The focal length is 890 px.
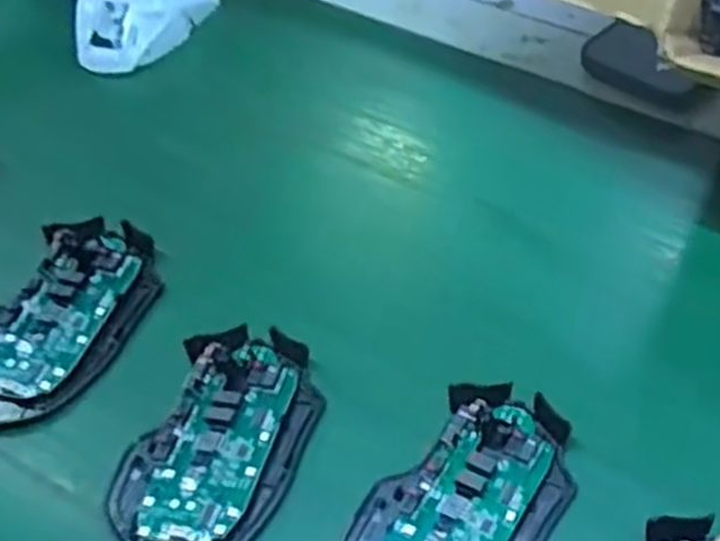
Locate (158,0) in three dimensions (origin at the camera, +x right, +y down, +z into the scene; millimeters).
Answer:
(-124, -176, 648)

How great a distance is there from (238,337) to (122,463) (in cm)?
7.4

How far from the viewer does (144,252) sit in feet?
1.70

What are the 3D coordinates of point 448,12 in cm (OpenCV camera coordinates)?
(6.5, -17.9, 63.6)

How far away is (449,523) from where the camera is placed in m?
0.37

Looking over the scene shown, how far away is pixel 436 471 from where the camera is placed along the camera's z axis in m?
0.38

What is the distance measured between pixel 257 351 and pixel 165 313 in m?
0.07

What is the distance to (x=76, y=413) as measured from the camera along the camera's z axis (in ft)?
1.50

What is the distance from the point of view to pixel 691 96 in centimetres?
49.3

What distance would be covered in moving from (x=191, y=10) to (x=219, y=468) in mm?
358

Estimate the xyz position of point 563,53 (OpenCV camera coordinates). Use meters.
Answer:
(0.134, -0.143, 0.578)

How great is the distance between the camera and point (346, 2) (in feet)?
2.15

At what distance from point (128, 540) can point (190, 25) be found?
14.71 inches

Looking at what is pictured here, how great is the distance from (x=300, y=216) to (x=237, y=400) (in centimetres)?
13.2

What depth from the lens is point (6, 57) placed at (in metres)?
0.67

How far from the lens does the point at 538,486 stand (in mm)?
372

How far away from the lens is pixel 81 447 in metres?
0.44
